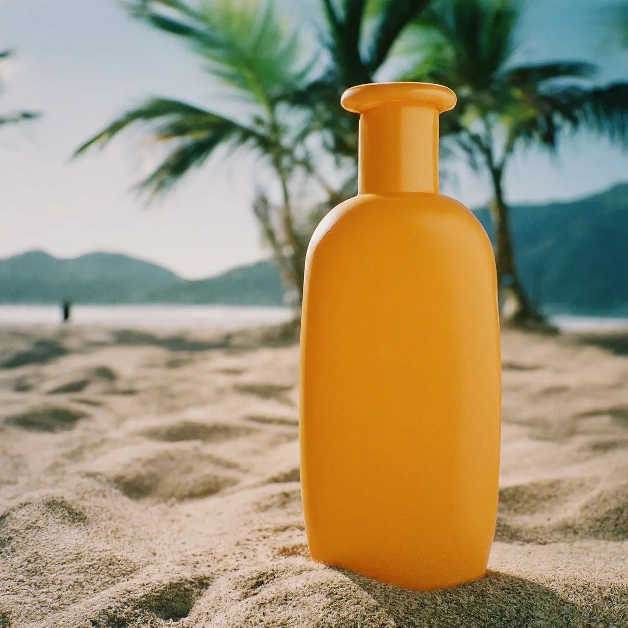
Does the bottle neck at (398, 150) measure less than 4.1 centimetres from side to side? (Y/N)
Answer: Y
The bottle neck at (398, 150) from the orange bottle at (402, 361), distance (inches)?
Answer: 3
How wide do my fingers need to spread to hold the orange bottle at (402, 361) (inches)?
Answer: 3
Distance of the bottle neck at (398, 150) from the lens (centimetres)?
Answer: 33
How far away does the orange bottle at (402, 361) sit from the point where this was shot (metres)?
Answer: 0.31
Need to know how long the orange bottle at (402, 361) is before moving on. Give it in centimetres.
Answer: 18
